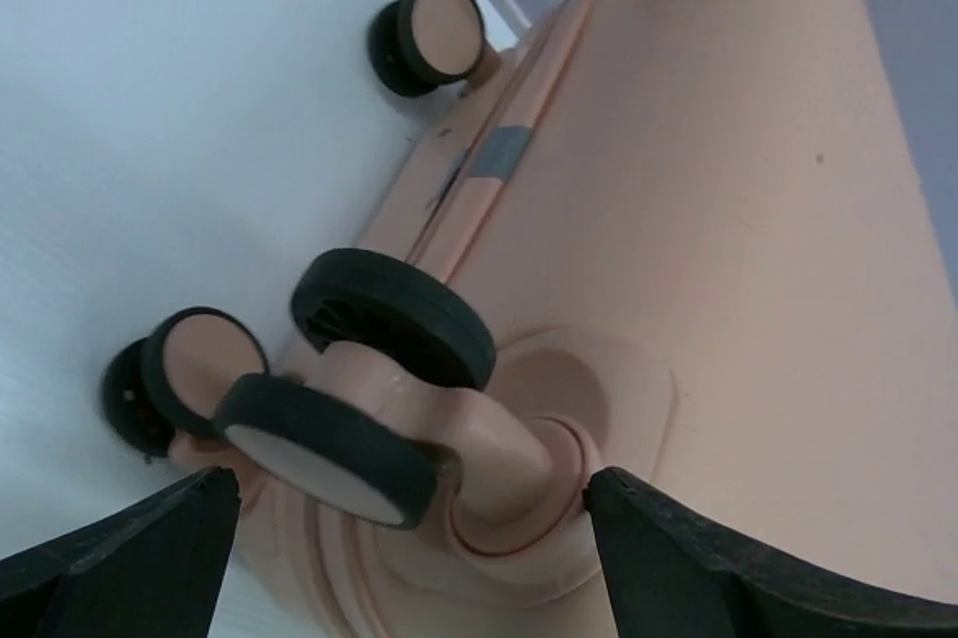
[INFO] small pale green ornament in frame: false
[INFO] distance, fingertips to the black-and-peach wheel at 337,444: 0.8 inches
